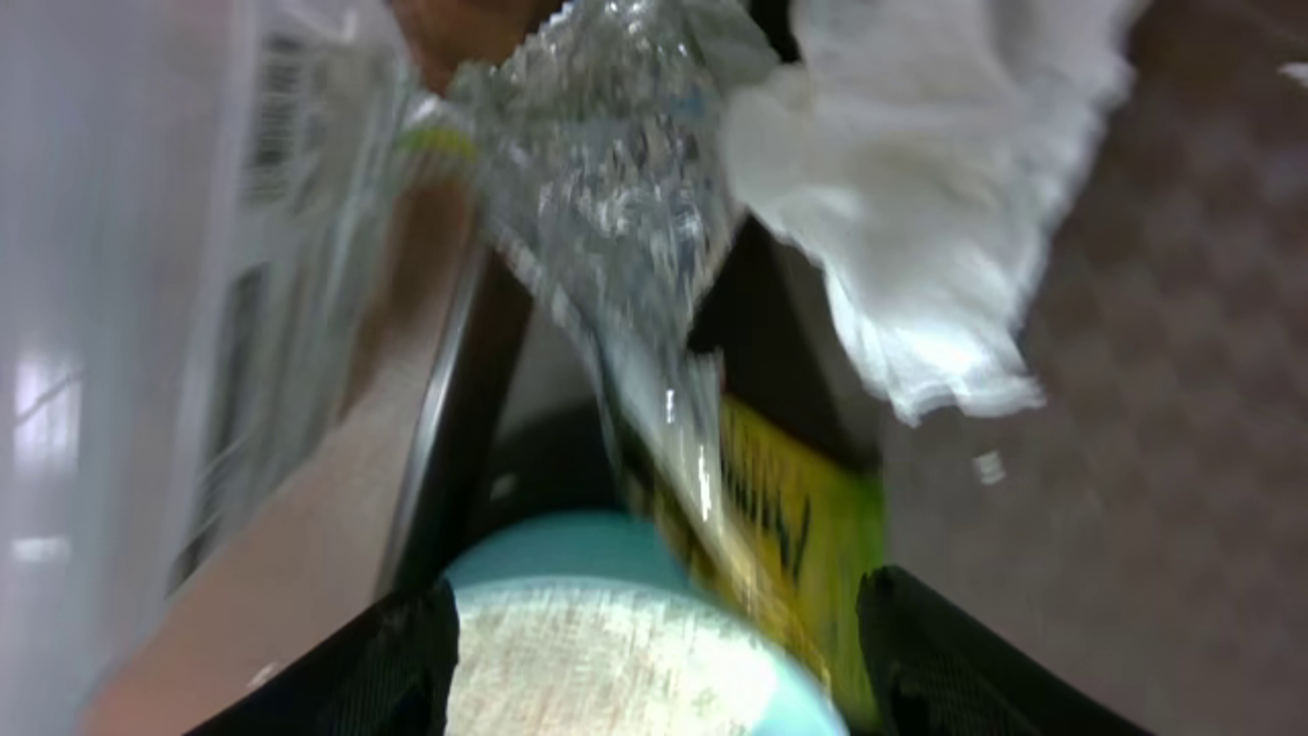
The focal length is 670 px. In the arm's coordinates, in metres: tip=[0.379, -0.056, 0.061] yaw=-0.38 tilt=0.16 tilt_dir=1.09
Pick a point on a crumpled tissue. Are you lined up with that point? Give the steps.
Crumpled tissue: pixel (922, 166)
Spot straight below the gripper: (651, 428)
Error right in the image: about 0.051 m
Error up in the image: about 0.061 m
Image right, in the arm's axes = (cos(yaw), sin(yaw)) = (cos(-0.38), sin(-0.38)) = (0.929, -0.371)
Image up, in the arm's axes = (-sin(yaw), cos(yaw)) = (0.371, 0.929)
Move = error right * image right + error up * image up = 0.051 * (0.929, -0.371) + 0.061 * (0.371, 0.929) = (0.070, 0.038) m
Target = tip + move = (0.379, -0.056) + (0.070, 0.038) = (0.449, -0.018) m
Distance to move = sqrt(0.070^2 + 0.038^2) = 0.080 m
Lined up (within 0.02 m)? 0.080 >= 0.02, so no
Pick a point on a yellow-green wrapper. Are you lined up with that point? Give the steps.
Yellow-green wrapper: pixel (767, 520)
Spot straight below the gripper: (651, 428)
Error right in the image: about 0.022 m
Error up in the image: about -0.004 m
Image right, in the arm's axes = (cos(yaw), sin(yaw)) = (cos(-0.38), sin(-0.38)) = (0.929, -0.371)
Image up, in the arm's axes = (-sin(yaw), cos(yaw)) = (0.371, 0.929)
Move = error right * image right + error up * image up = 0.022 * (0.929, -0.371) + (-0.004) * (0.371, 0.929) = (0.019, -0.012) m
Target = tip + move = (0.379, -0.056) + (0.019, -0.012) = (0.398, -0.068) m
Distance to move = sqrt(0.019^2 + (-0.012)^2) = 0.022 m
Lined up (within 0.02 m)? 0.022 >= 0.02, so no
